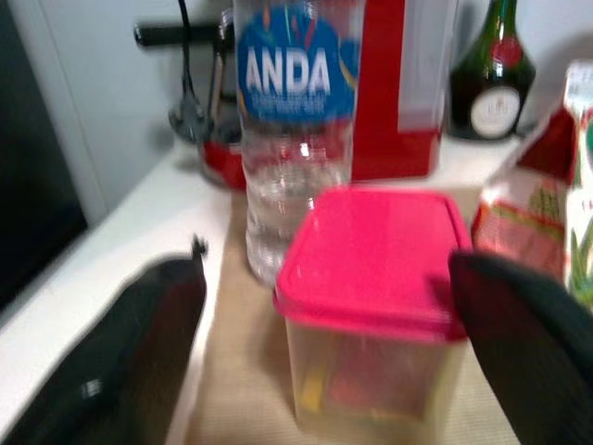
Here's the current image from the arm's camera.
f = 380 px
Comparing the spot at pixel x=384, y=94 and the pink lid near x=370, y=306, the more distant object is the spot at pixel x=384, y=94.
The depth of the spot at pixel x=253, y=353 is 18.3 centimeters.
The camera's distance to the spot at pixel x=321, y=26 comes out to 15.6 centimeters.
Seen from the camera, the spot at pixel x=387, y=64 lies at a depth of 32.4 centimeters.
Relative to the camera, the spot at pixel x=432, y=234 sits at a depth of 14.1 centimeters.
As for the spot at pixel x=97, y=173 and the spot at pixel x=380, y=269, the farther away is the spot at pixel x=97, y=173.
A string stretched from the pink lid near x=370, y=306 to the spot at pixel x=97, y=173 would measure 58.6 centimeters.
